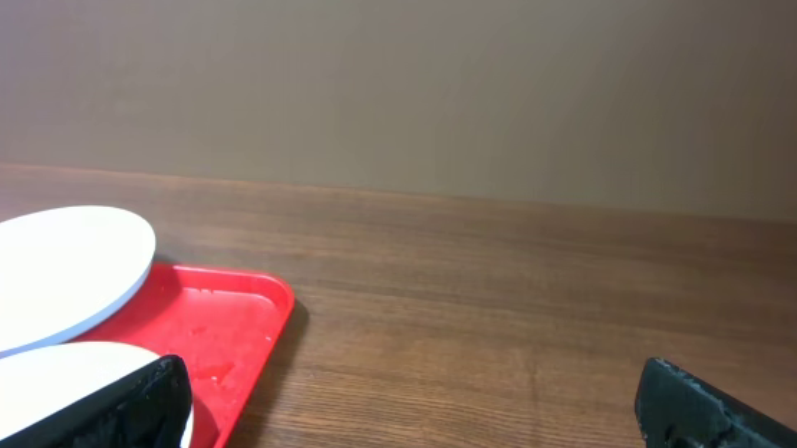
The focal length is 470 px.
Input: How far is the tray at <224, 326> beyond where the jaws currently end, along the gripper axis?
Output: I'd say 22.5 centimetres.
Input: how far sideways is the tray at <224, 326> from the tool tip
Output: Maybe 15.2 centimetres to the left.
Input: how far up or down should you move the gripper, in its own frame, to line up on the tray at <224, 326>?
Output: The gripper should go 16.9 centimetres down.
